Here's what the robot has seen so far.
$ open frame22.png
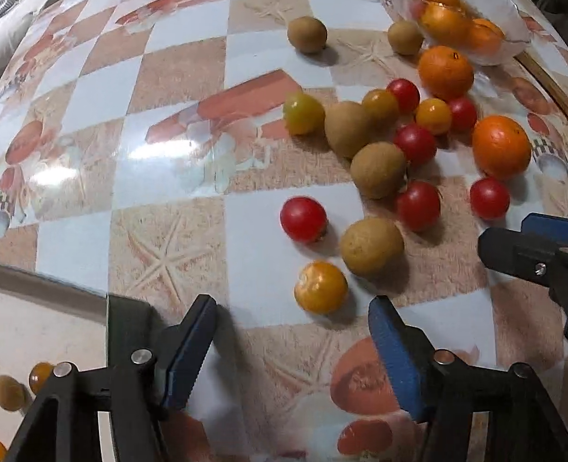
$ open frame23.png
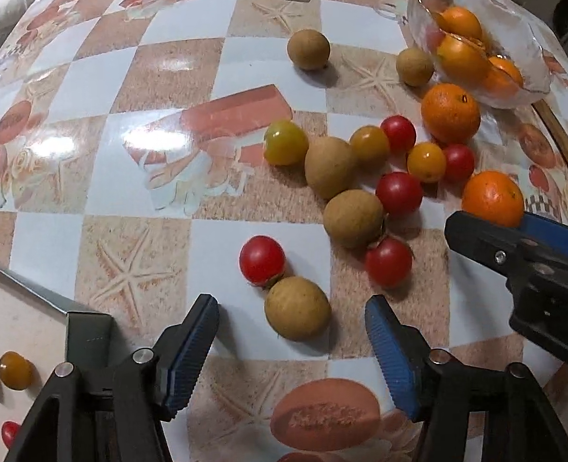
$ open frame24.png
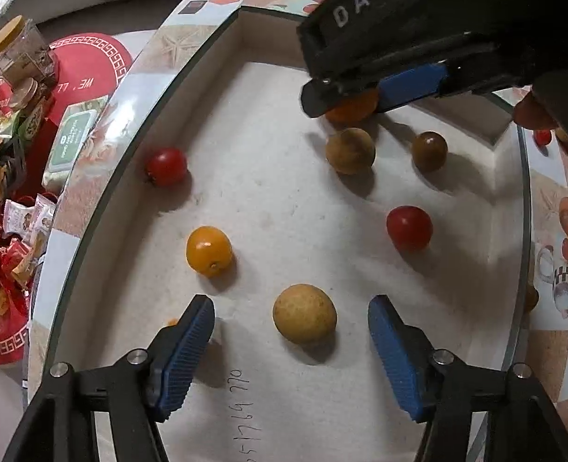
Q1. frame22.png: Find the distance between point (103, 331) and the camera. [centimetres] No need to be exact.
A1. Relative to the camera, point (103, 331) sits at a depth of 12 cm.

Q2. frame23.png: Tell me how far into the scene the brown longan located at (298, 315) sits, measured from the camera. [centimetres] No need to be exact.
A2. The camera sees the brown longan located at (298, 315) at a depth of 11 cm.

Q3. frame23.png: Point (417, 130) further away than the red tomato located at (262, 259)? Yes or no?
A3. yes

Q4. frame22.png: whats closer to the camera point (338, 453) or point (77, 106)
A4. Between point (77, 106) and point (338, 453), the nearer to the camera turns out to be point (338, 453).

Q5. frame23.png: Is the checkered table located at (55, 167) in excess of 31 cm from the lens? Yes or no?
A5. no

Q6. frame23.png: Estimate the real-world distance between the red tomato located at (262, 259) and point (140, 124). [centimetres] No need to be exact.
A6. Going straight from the red tomato located at (262, 259) to point (140, 124) covers 11 cm.

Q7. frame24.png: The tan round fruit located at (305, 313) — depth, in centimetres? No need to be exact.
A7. The camera is separated from the tan round fruit located at (305, 313) by 11 cm.

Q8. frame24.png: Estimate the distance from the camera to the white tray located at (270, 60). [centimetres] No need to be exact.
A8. The white tray located at (270, 60) appears at a camera distance of 18 cm.

